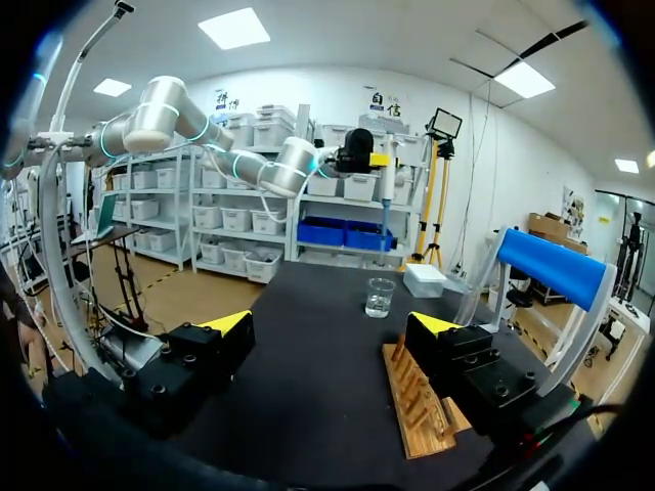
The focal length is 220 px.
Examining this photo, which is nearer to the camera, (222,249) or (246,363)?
(246,363)

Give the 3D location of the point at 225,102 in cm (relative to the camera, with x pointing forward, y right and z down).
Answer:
(217.2, -139.6, -178.3)

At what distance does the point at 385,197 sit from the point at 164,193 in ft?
10.984

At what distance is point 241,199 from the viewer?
237.8 centimetres

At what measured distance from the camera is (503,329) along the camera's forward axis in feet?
1.327

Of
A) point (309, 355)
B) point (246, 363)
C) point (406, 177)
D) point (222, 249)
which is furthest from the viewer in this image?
point (222, 249)

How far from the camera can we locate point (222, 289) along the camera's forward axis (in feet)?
6.249

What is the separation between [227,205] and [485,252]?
3.315 metres

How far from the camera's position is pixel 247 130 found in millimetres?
1777

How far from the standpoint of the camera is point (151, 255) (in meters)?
2.148

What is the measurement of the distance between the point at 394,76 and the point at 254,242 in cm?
262.7

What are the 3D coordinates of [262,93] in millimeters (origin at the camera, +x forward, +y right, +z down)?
(2141, -862, -1799)

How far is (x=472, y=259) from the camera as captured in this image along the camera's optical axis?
2.471 m

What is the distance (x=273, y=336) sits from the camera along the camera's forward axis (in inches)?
15.40

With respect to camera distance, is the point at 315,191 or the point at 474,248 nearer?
the point at 315,191

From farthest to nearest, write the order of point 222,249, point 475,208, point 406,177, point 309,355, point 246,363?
point 475,208, point 222,249, point 406,177, point 309,355, point 246,363

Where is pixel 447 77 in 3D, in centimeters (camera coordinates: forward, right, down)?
(177.9, 139.8, -195.2)

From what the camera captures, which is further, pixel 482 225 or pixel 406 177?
pixel 482 225

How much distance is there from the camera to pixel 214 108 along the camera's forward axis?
7.182 feet

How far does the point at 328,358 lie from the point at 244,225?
1892mm

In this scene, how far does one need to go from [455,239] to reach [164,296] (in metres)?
3.333

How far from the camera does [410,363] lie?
10.18 inches
